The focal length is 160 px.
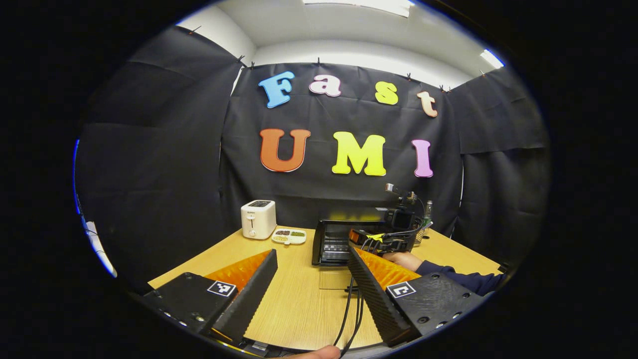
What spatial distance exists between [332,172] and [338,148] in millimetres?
185

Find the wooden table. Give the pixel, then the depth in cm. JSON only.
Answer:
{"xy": [299, 299], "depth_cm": 30.6}

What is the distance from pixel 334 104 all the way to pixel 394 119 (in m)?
0.464

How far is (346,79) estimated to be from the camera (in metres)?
1.017

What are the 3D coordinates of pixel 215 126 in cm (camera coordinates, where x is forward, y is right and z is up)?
(85.0, -68.1, 43.1)

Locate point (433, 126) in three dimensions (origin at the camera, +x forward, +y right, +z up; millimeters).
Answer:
(958, 950, 520)

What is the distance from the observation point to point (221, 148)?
938 mm

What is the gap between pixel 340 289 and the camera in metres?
0.358

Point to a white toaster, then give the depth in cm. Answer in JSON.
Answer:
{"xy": [258, 219], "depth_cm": 66.7}

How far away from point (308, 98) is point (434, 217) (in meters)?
1.413

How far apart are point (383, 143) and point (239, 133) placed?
99.7cm

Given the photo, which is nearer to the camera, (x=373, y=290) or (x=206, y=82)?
(x=373, y=290)

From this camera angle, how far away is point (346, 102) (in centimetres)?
103.3

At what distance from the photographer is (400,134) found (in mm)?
983

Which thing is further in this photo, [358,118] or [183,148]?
[358,118]

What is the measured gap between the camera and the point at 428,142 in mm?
969

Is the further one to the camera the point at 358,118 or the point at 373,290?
the point at 358,118

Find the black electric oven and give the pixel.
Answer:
(333, 238)

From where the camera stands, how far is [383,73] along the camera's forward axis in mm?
1003

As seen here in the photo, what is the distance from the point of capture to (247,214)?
0.661 meters
